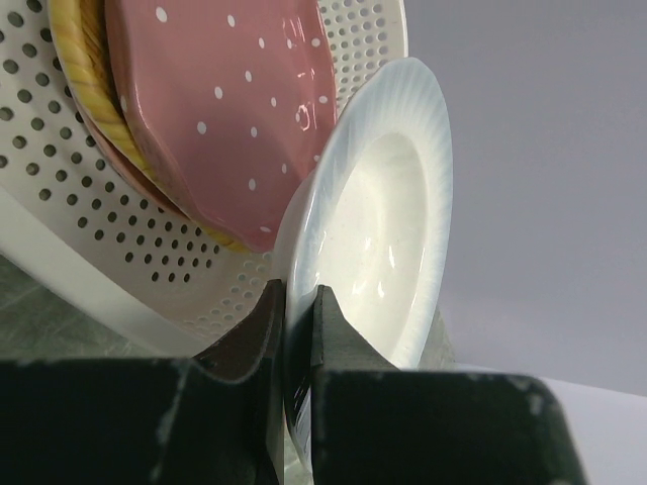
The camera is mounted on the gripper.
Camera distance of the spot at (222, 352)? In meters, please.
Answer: About 0.082 m.
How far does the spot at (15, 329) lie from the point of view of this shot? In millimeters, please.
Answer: About 179 mm.
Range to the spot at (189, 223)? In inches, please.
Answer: About 10.2 in.
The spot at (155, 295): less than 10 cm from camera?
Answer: No.
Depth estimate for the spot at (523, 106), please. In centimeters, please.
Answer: About 45.4 cm.
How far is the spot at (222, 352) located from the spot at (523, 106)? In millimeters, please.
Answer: About 486 mm.
